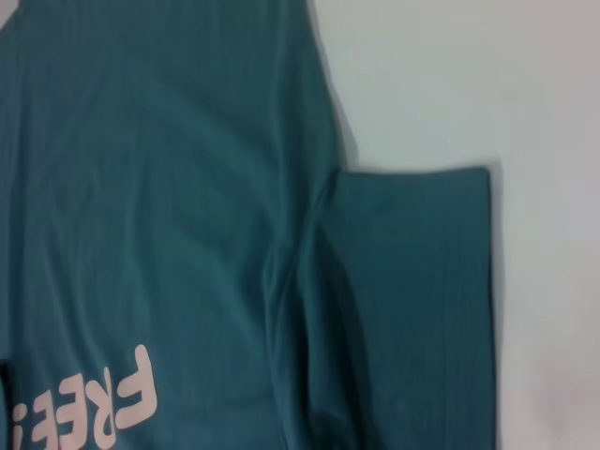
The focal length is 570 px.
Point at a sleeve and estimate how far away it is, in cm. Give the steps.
Location: (384, 353)
Edges: (278, 315), (492, 308)
Size in the image = √((492 - 278)² + (315 - 308)²) = 214 px
True size ≈ 10.2 cm
Depth = focal length · true size / size in the image = 570 · 10.2 / 214 = 27.2 cm
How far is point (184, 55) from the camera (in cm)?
42.1
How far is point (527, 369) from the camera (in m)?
0.22
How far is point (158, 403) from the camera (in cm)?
34.6
